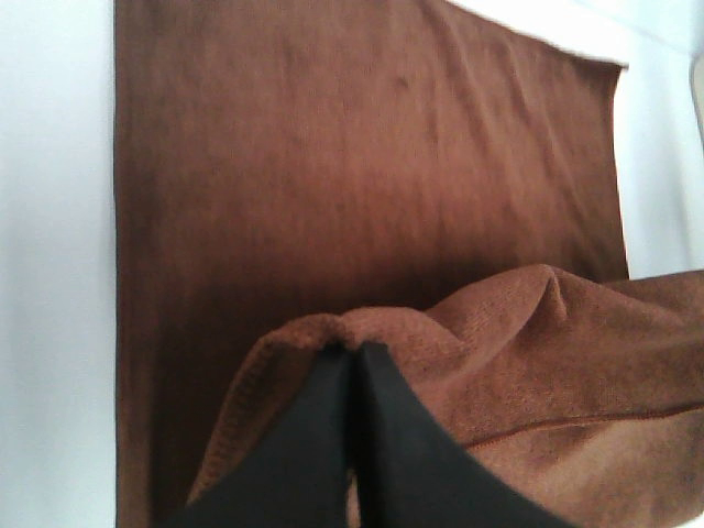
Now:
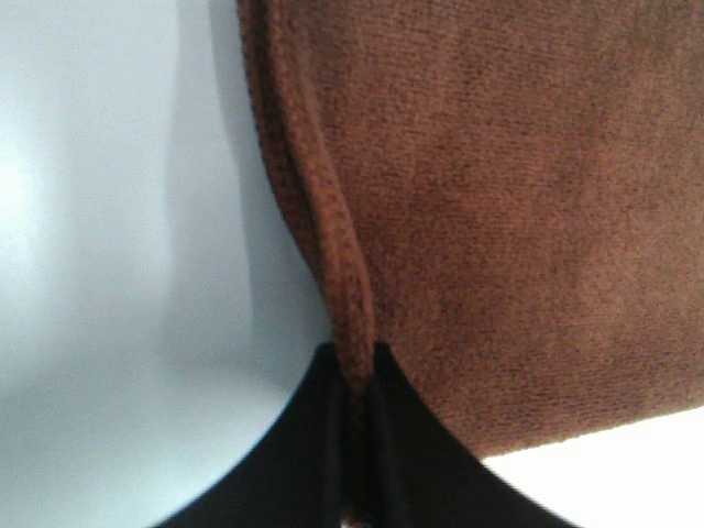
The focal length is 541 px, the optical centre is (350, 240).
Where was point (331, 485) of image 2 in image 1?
on the gripper
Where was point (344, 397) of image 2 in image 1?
on the gripper
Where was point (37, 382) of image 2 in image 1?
out of view
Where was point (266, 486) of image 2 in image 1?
on the gripper
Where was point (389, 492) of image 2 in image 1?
on the gripper
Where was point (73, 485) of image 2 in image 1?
out of view
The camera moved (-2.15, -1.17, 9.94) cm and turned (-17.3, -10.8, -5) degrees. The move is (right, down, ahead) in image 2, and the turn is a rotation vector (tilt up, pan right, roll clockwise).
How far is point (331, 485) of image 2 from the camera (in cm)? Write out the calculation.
Same point in image 1: it moves with the camera, so can't triangulate
Depth ≈ 6.8 cm
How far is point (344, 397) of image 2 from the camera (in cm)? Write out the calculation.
Same point in image 1: it moves with the camera, so can't triangulate
Depth ≈ 9.6 cm
